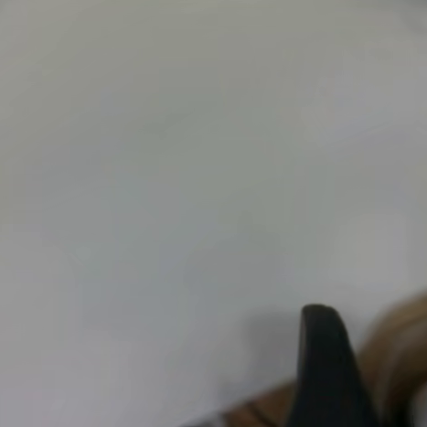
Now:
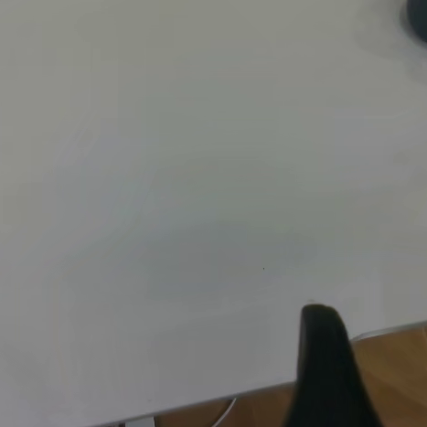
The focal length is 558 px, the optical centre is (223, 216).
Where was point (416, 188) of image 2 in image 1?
[416, 157]
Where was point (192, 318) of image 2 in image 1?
[242, 328]
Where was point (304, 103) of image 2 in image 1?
[292, 90]
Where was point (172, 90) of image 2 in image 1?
[161, 108]
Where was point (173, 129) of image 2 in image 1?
[174, 149]
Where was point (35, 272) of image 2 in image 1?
[97, 318]
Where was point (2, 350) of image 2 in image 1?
[94, 390]
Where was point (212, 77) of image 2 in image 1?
[195, 82]
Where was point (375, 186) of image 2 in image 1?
[377, 163]
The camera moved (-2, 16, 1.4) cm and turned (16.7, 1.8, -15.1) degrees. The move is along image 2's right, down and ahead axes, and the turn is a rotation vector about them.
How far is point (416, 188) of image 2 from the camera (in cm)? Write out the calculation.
Match in image 1: (416, 157)
Lens distortion: small
Corrected for the turn = (416, 157) rotated by (-16.7, -1.8, 15.1) degrees = (388, 370)
Disparity in y = 370 - 188 = 182 px
Pixels from centre = 370 - 216 = 154 px
Depth = (focal length × move down - pixels from centre × move ahead) / disparity = (558 × 16 - 154 × 1.4) / 182 = (8928 - 215.6) / 182 = 8712.4 / 182 = 47.9 cm
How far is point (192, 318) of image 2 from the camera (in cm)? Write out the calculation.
Match in image 1: (242, 328)
Lens distortion: small
Corrected for the turn = (242, 328) rotated by (-16.7, -1.8, 15.1) degrees = (169, 510)
Disparity in y = 510 - 318 = 192 px
Pixels from centre = 510 - 216 = 294 px
Depth = (focal length × move down - pixels from centre × move ahead) / disparity = (558 × 16 - 294 × 1.4) / 192 = (8928 - 411.6) / 192 = 8516.4 / 192 = 44.4 cm
